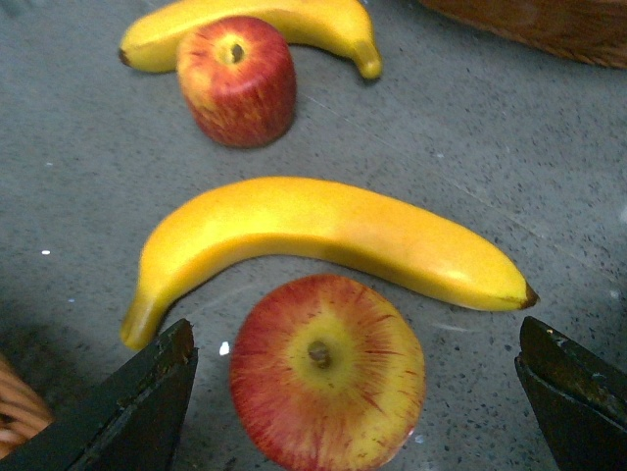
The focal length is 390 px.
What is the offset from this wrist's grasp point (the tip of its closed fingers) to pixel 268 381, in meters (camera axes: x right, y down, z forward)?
(-0.024, 0.026, 0.022)

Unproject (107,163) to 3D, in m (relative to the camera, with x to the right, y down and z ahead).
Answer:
(-0.141, -0.053, 0.265)

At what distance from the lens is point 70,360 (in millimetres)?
200

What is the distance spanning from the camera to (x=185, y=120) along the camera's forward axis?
0.28 metres

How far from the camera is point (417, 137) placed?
24.5cm

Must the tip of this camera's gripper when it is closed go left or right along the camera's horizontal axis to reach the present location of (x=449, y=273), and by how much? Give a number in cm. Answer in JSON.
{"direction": "right", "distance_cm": 4.9}

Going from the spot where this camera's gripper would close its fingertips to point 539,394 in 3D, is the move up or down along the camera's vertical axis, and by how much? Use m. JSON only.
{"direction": "down", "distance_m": 0.017}

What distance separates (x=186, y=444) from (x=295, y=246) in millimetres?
104

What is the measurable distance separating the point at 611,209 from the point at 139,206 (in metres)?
0.27

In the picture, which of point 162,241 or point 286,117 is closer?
point 162,241

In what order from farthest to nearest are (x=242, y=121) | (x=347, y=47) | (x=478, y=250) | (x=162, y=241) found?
1. (x=347, y=47)
2. (x=242, y=121)
3. (x=162, y=241)
4. (x=478, y=250)

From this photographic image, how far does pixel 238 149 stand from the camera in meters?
0.26

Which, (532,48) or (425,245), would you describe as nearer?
(425,245)

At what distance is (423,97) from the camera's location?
0.26 meters

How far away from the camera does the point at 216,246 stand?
0.628ft

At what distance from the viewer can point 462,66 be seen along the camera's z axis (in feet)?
0.89

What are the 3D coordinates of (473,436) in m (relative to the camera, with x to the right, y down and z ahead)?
(0.069, 0.083, 0.166)

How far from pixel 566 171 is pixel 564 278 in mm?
68

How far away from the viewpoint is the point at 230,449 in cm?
17.3

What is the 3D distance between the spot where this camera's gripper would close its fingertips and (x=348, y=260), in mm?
93

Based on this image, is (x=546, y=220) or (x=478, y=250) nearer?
(x=478, y=250)

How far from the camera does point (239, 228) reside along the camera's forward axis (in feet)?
0.63

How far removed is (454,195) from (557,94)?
0.347 feet

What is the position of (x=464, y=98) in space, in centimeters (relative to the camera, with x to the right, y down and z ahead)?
(10.0, -9.4, 25.6)

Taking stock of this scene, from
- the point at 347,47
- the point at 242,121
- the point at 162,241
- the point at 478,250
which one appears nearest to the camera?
the point at 478,250

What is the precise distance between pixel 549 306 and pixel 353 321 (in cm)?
11.5

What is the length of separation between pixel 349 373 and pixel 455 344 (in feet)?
0.27
